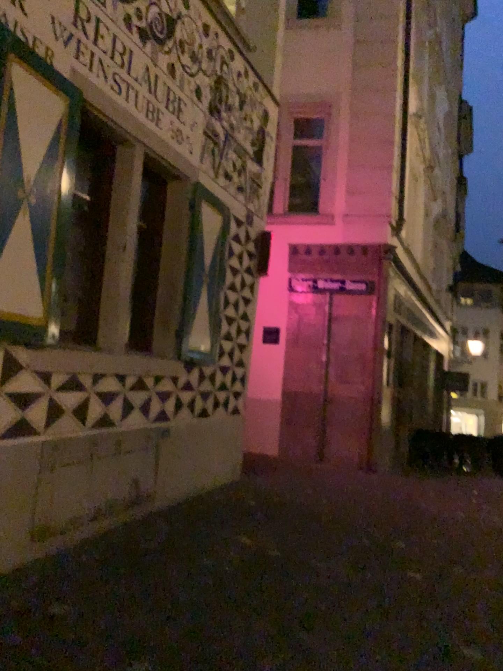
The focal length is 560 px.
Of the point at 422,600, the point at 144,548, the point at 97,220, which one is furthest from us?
the point at 97,220

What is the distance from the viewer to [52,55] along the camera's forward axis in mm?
3318

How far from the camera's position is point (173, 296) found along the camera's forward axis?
4.89m

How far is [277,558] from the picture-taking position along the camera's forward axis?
3.79 meters

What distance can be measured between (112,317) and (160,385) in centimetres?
82

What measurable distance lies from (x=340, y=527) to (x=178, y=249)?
2788 millimetres

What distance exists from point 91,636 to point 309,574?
150cm

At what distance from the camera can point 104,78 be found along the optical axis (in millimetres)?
3801

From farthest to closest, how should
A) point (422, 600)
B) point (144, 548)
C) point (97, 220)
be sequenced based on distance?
point (97, 220) → point (144, 548) → point (422, 600)

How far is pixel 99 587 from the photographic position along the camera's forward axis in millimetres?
3086

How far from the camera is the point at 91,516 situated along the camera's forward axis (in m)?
3.85

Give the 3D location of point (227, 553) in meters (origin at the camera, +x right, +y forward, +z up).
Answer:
(-0.15, 3.80, -1.52)

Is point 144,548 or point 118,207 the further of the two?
point 118,207

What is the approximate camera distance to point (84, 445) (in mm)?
3785

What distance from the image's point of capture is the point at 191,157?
485cm

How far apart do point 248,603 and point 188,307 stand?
2584 millimetres

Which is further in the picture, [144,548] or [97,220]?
[97,220]

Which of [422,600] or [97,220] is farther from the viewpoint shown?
[97,220]

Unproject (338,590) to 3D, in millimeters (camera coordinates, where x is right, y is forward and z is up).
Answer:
(527, 3383, -1574)

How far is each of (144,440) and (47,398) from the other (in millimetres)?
1285

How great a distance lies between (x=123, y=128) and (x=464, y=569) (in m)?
3.86

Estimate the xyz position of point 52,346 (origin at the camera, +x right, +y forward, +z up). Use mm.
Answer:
(-1168, 3312, -105)

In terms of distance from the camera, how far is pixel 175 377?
497cm
